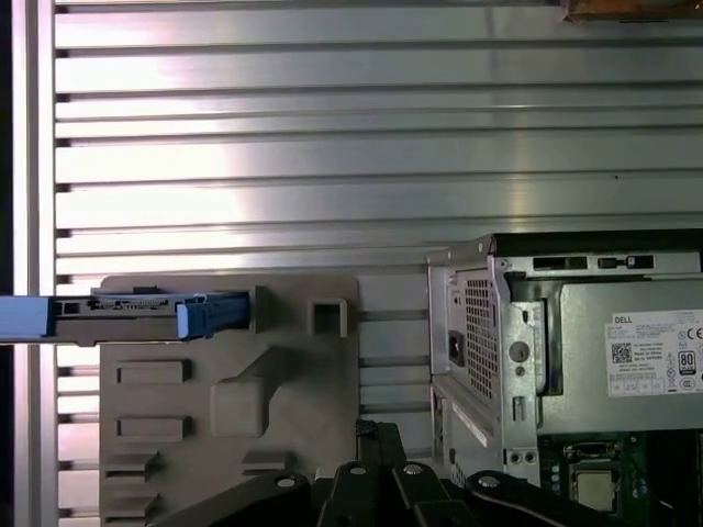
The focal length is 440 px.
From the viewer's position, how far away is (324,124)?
38.1 cm

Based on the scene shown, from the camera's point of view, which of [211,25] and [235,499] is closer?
[235,499]

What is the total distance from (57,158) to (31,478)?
0.904ft

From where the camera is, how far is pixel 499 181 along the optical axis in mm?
383

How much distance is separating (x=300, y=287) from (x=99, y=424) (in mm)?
204

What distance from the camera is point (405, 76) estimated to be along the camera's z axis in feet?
1.259

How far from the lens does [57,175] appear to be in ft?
1.233

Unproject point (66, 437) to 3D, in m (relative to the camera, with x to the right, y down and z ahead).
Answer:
(-0.244, 0.145, 0.368)

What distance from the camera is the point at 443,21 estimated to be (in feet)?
1.264

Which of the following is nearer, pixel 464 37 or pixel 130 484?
pixel 130 484

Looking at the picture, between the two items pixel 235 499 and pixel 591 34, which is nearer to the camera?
pixel 235 499

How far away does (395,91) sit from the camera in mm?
383

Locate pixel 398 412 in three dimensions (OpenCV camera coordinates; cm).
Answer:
(4.0, 12.3, 37.3)

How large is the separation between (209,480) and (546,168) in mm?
397

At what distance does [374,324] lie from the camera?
37.6cm

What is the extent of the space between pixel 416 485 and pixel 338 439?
0.921 ft

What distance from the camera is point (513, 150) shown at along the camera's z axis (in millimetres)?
384

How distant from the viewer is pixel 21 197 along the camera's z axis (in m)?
0.374

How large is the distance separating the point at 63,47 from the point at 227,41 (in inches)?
5.74

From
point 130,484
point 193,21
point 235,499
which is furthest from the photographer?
point 193,21

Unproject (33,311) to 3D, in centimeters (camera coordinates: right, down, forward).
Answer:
(-15.9, 2.1, 21.4)

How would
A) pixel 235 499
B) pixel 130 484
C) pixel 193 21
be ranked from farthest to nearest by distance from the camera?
pixel 193 21, pixel 130 484, pixel 235 499

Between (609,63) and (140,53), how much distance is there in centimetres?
42.0
